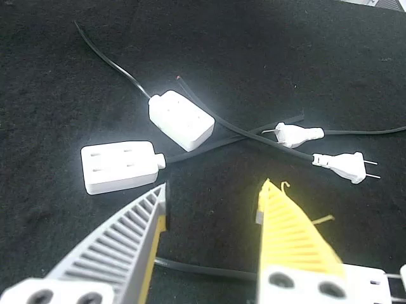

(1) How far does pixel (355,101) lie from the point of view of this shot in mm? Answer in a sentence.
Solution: The camera is 276 mm from pixel (355,101).
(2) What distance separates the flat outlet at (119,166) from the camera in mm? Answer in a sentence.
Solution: The depth is 191 mm.
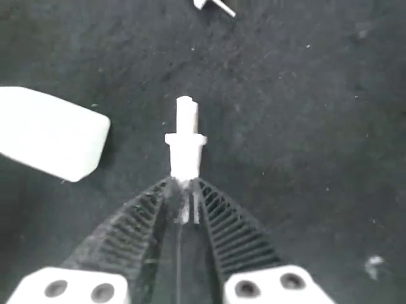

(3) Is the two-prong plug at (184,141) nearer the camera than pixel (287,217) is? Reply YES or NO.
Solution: YES
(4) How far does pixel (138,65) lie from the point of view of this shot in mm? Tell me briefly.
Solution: Close to 137 mm.
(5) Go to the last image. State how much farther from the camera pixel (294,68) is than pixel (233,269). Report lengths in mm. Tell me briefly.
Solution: Approximately 60 mm.
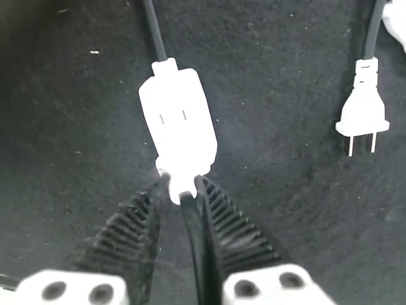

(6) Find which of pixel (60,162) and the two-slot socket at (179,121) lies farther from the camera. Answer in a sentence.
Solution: My answer is pixel (60,162).
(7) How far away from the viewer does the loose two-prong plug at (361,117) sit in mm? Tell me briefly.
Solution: About 149 mm.
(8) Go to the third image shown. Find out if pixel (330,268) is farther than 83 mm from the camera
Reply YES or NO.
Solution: YES
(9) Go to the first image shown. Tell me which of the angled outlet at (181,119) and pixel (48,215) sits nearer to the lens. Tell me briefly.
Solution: Closer: pixel (48,215)
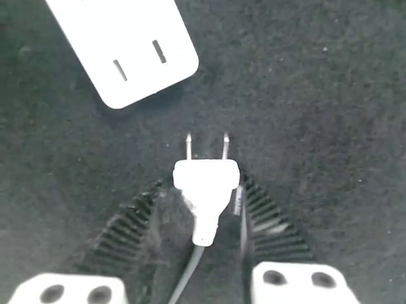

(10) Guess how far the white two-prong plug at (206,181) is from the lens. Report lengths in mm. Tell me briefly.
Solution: Somewhere near 108 mm.
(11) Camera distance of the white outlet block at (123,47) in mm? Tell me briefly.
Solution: Roughly 76 mm.
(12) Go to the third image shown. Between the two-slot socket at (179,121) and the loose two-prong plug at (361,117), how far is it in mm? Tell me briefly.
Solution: approx 94 mm
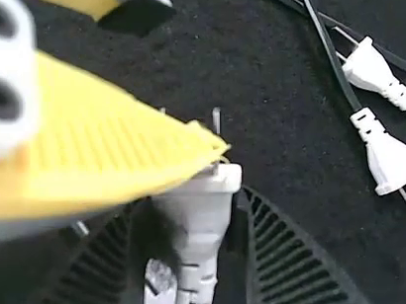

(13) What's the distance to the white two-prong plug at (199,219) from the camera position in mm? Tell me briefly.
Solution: 109 mm, roughly.
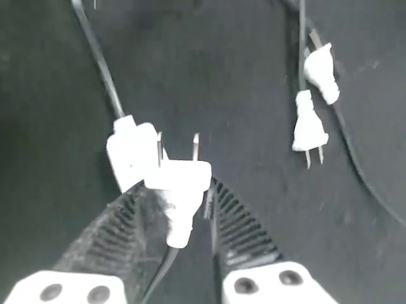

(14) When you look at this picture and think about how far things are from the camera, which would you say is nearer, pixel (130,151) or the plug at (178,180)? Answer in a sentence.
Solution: The plug at (178,180) is nearer the lens.
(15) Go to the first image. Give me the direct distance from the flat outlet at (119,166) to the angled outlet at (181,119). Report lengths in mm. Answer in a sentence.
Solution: My estimate is 59 mm.
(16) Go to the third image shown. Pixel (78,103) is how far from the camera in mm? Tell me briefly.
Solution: Maybe 153 mm.
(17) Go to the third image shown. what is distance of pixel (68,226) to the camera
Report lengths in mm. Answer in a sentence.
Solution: It's about 186 mm away.
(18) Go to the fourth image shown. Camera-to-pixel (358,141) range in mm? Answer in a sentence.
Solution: It's about 111 mm away.
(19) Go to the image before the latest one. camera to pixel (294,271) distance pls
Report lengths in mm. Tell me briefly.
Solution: Roughly 93 mm from the viewpoint.
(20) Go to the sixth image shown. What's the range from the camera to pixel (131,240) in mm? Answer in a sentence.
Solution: It's 89 mm away.
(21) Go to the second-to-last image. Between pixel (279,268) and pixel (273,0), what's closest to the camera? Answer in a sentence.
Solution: Pixel (279,268) is nearer.
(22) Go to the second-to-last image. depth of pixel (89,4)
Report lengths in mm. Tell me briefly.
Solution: 102 mm, roughly.
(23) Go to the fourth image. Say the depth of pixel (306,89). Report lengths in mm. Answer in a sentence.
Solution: It's about 102 mm away.
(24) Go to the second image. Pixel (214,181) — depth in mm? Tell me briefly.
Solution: Roughly 149 mm.
